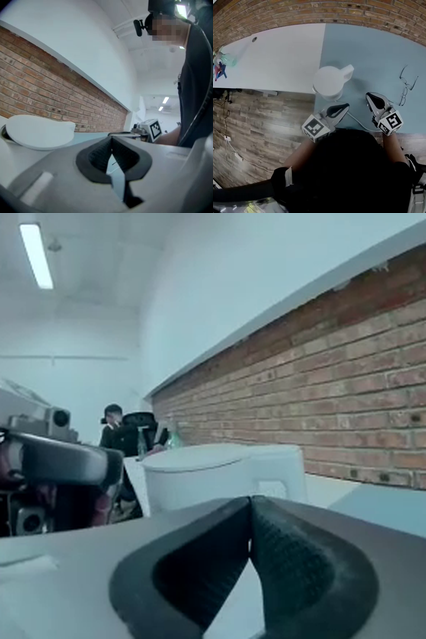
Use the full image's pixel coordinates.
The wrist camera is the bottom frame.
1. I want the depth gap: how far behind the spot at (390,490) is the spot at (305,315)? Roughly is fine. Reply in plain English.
My estimate is 0.21 m.
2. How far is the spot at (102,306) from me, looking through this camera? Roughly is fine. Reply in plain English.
That's 3.05 m.
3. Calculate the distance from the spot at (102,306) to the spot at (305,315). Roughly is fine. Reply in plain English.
It's about 3.47 m.
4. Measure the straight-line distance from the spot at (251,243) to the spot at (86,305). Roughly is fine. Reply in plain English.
They're about 3.28 m apart.
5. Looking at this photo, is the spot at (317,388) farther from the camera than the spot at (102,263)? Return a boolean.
false
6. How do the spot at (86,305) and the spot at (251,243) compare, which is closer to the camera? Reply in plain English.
Looks like the spot at (251,243).
